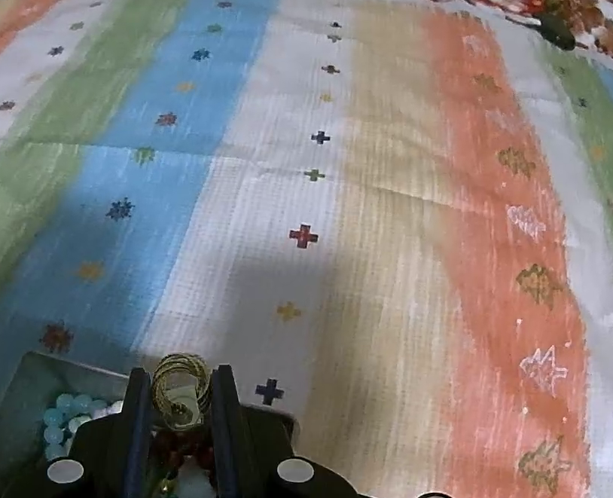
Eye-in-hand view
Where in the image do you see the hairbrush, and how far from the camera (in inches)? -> Can't see any hairbrush
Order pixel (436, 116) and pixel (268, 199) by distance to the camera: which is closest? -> pixel (268, 199)
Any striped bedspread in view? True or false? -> True
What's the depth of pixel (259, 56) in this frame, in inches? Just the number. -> 18.5
